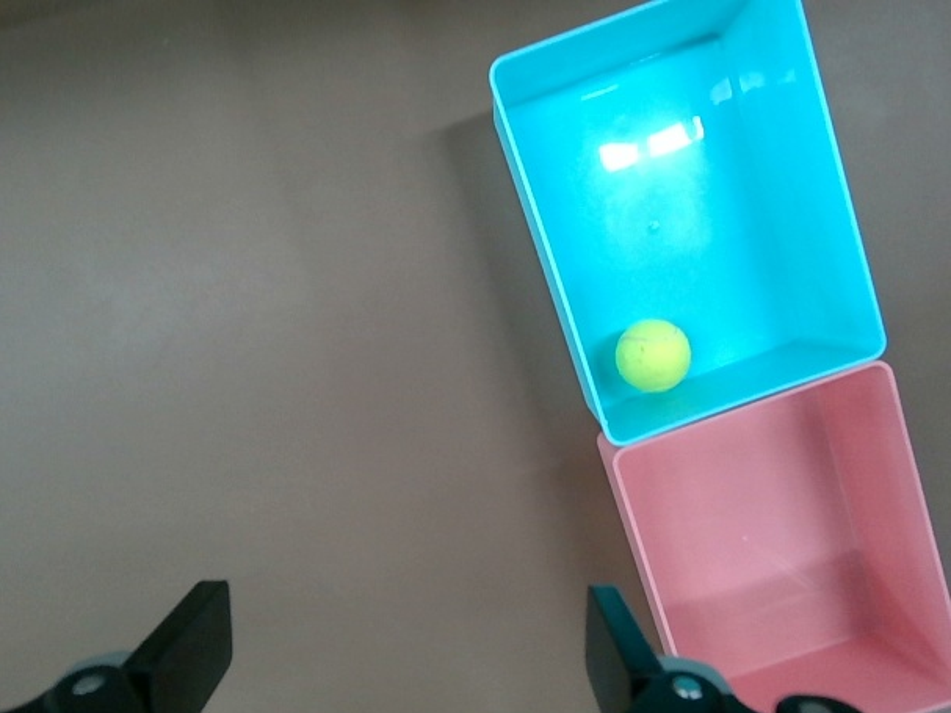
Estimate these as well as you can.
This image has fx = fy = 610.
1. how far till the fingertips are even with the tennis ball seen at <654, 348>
About 374 mm
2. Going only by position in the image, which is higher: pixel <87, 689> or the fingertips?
The fingertips
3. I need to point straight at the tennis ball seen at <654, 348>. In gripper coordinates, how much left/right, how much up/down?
Right: 190 mm, up: 43 mm
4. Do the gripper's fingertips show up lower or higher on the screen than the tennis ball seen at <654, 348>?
Lower
